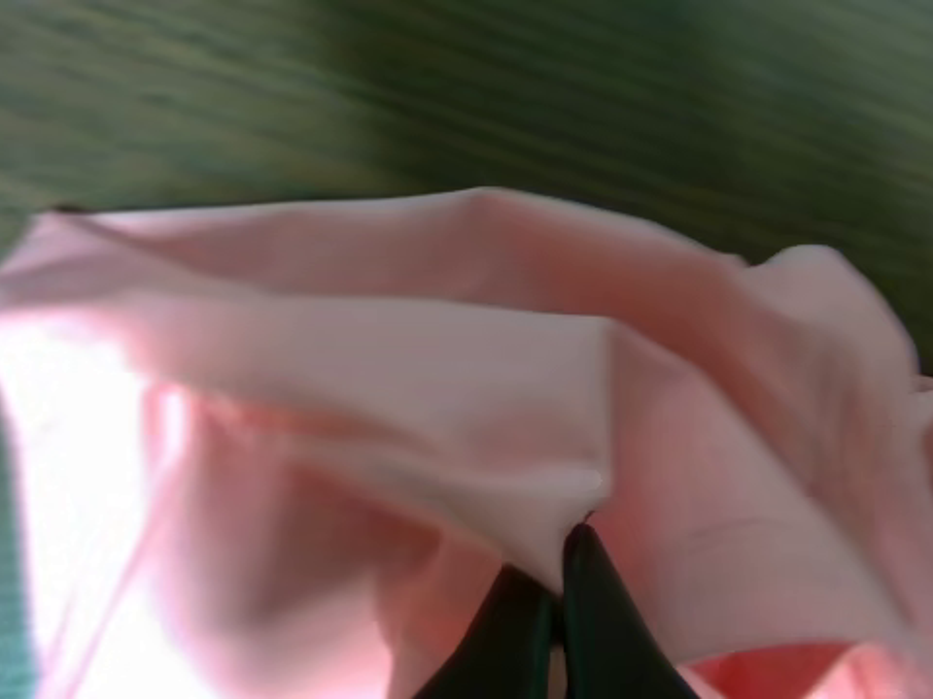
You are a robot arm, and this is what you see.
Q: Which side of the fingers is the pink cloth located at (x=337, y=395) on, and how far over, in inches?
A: left 1.6
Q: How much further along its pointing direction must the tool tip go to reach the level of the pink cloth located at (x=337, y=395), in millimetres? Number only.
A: 27
